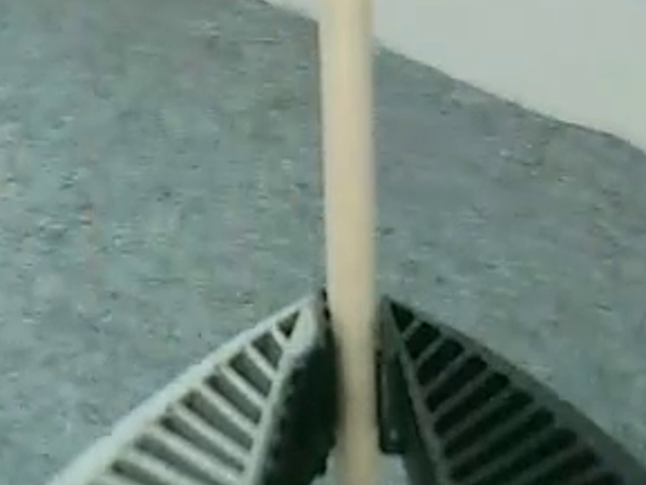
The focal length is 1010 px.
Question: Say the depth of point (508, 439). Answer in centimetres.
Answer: 10.2

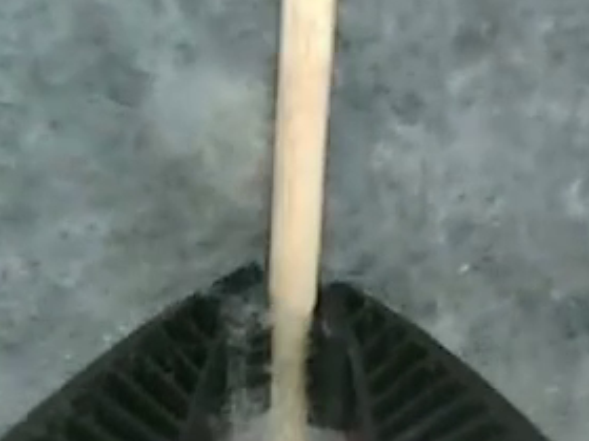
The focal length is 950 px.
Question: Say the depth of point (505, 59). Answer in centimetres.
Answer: 11.6

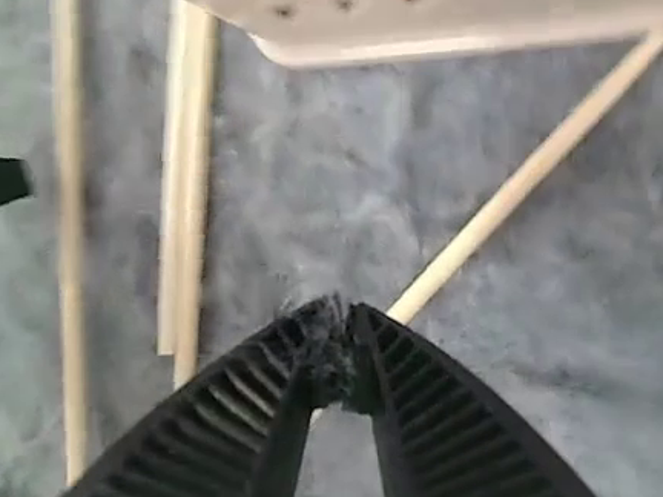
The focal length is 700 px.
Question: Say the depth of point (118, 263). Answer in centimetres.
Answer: 22.8

